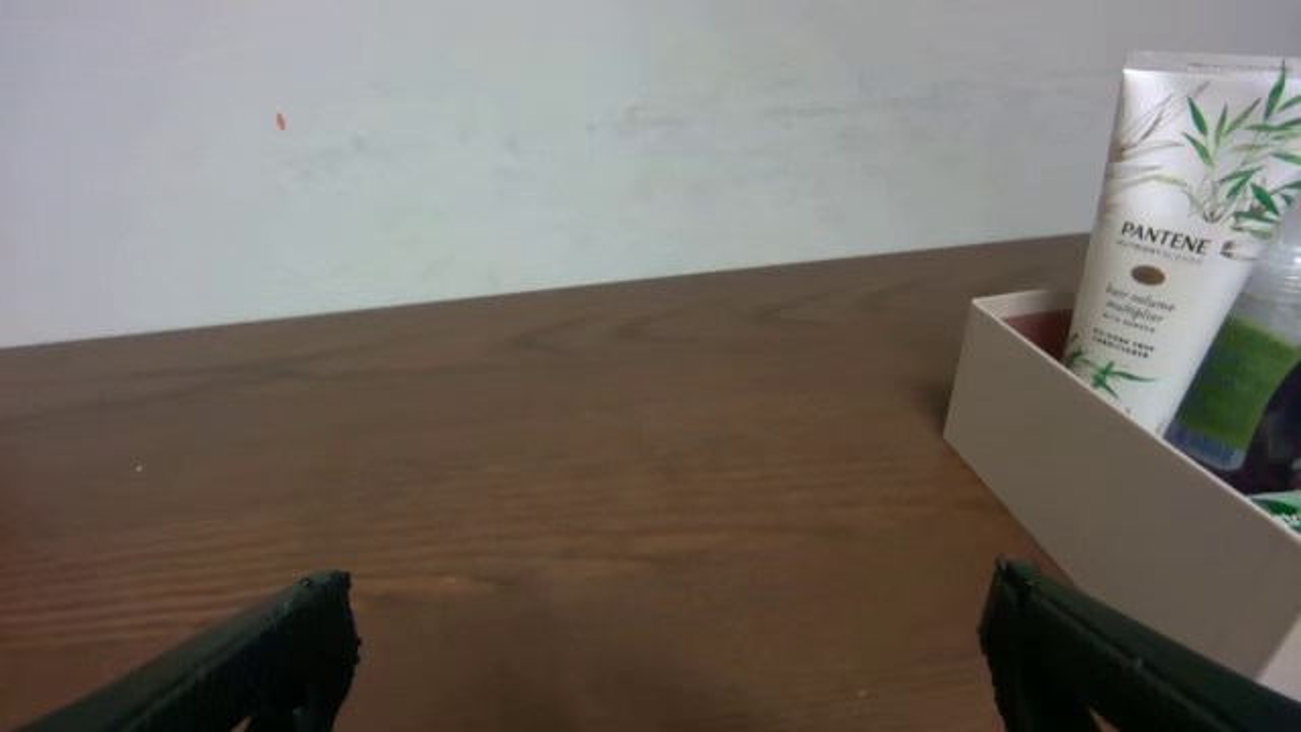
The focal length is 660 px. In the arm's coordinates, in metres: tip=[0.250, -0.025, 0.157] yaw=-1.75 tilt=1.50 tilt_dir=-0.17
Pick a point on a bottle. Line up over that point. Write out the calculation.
Bottle: pixel (1234, 428)
Going straight down, the gripper lands: below the picture
Gap right in the picture: about 0.283 m
Gap up in the picture: about 0.201 m
Picture right, in the arm's axes = (cos(yaw), sin(yaw)) = (cos(-1.75), sin(-1.75)) = (-0.178, -0.984)
Picture up, in the arm's axes = (-sin(yaw), cos(yaw)) = (0.984, -0.178)
Move = gap right * picture right + gap up * picture up = 0.283 * (-0.178, -0.984) + 0.201 * (0.984, -0.178) = (0.147, -0.314) m
Target = tip + move = (0.250, -0.025) + (0.147, -0.314) = (0.397, -0.339) m
Distance to move = sqrt(0.147^2 + (-0.314)^2) = 0.347 m
Lined up already (within 0.02 m)? 0.347 >= 0.02, so no
